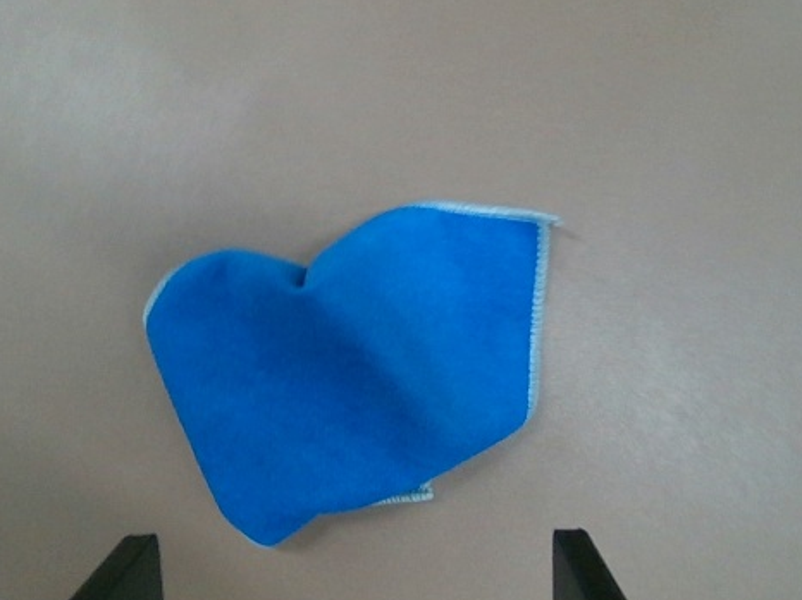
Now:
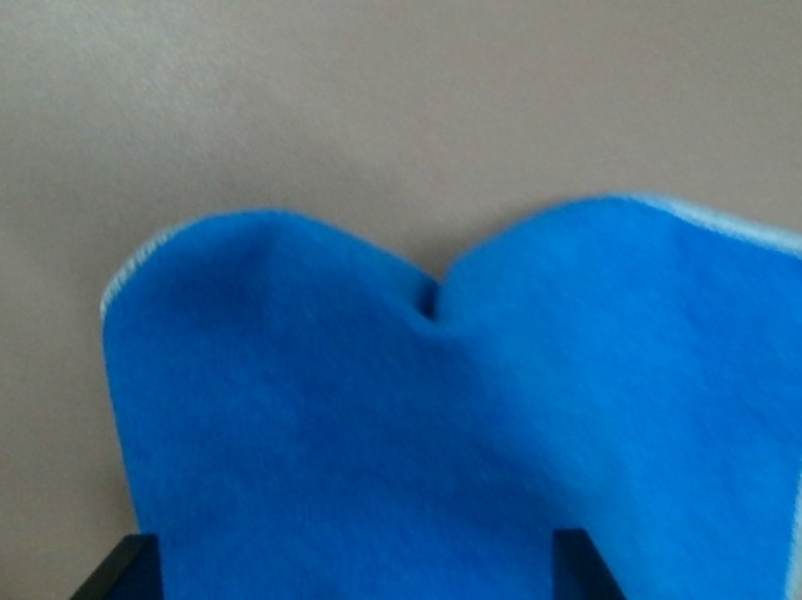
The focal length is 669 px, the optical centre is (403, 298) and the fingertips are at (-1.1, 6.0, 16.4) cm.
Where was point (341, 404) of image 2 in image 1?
[276, 343]
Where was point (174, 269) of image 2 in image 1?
[178, 291]
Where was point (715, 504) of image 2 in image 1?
[484, 360]
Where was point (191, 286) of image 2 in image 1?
[189, 298]
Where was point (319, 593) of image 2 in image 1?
[284, 445]
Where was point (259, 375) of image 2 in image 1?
[232, 338]
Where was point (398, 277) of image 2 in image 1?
[288, 270]
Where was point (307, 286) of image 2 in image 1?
[245, 284]
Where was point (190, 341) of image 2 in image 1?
[193, 328]
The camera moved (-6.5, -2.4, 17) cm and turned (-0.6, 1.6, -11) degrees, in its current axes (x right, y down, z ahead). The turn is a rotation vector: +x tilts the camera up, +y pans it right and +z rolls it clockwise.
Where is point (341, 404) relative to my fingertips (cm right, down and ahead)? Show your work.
In image 1: (276, 343)
Lens distortion: small
Without the rotation = (276, 343) rotated by (0.6, -1.6, 11) degrees = (251, 309)
Parallax in y = 309 - 404 = -95 px
Pixels from centre = 309 - 298 = 11 px
Depth = (focal length * move down - pixels from centre * move ahead) / parallax = (669 * (-2.4) - 11 * 17) / (-95) = (-1605.6 - 187) / (-95) = -1792.6 / (-95) = 18.9 cm
Right of the camera = (x - centre x) * depth / focal length = (341 - 403) * 18.9 / 669 = -1.8 cm
Down from the camera = (y - centre y) * depth / focal length = (404 - 298) * 18.9 / 669 = 3.0 cm
From the fingertips = (right, down, depth) - fingertips = (-1.8, 3.0, 18.9) - (-1.1, 6.0, 16.4) = (-0.7, -3.0, 2.5) cm
Is that point where the fingertips would close? no
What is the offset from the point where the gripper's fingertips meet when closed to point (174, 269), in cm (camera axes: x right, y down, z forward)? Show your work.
In image 1: (178, 291)
Lens distortion: small
Without the rotation = (178, 291) rotated by (0.6, -1.6, 11) degrees = (163, 239)
Parallax in y = 239 - 269 = -30 px
Pixels from centre = 239 - 298 = -59 px
Depth = (focal length * move down - pixels from centre * move ahead) / parallax = (669 * (-2.4) - (-59) * 17) / (-30) = (-1605.6 - (-1003)) / (-30) = -602.6 / (-30) = 20.1 cm
Right of the camera = (x - centre x) * depth / focal length = (174 - 403) * 20.1 / 669 = -6.9 cm
Down from the camera = (y - centre y) * depth / focal length = (269 - 298) * 20.1 / 669 = -0.9 cm
From the fingertips = (right, down, depth) - fingertips = (-6.9, -0.9, 20.1) - (-1.1, 6.0, 16.4) = (-5.8, -6.9, 3.7) cm
Is that point where the fingertips would close? no
